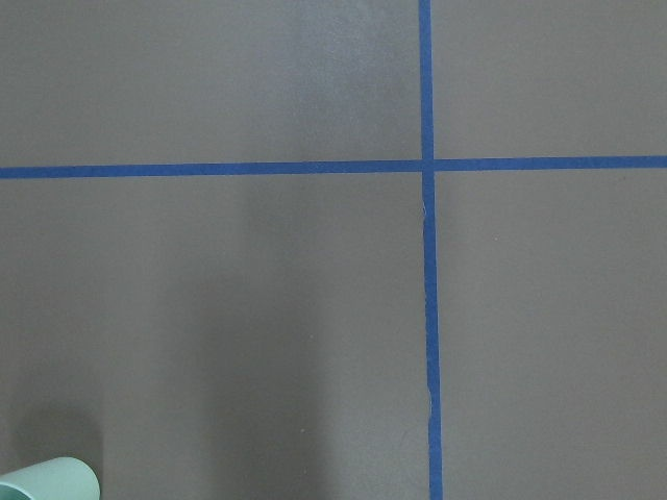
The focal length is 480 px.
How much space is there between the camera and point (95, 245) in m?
0.41

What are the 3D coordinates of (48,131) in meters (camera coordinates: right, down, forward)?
(-0.248, -0.101, 0.416)

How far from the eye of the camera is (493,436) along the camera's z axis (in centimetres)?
38.2

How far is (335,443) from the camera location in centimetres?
38.5

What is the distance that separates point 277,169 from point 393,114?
10.9 centimetres

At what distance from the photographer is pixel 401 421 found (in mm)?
385

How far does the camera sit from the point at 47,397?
0.39m

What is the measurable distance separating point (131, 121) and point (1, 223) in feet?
0.46

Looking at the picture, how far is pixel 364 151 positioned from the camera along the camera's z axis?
16.03 inches

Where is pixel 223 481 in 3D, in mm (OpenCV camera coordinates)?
(-88, 187, 384)

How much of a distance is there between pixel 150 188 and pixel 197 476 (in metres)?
0.24

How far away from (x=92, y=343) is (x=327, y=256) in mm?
208

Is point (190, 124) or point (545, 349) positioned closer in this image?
point (545, 349)

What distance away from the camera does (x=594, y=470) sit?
0.38 metres

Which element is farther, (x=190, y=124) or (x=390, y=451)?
(x=190, y=124)

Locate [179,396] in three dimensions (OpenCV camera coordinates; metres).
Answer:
(-0.125, 0.121, 0.392)

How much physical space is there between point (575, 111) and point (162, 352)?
0.40 metres

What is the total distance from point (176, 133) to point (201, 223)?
0.267 ft

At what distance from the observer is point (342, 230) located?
0.40m

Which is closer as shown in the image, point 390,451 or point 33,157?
point 390,451

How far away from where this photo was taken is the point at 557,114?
406mm
